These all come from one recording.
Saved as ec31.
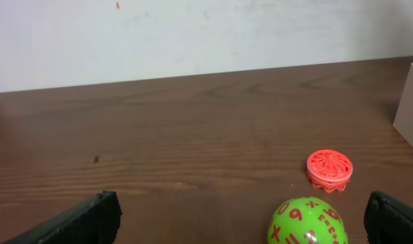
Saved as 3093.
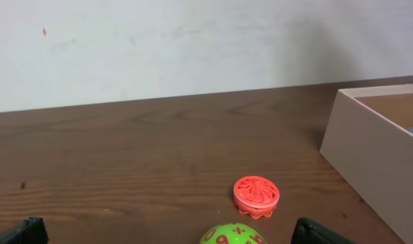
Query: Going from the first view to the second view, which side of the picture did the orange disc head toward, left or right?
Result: Left.
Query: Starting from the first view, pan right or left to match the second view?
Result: Right.
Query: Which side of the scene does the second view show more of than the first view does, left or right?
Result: Right.
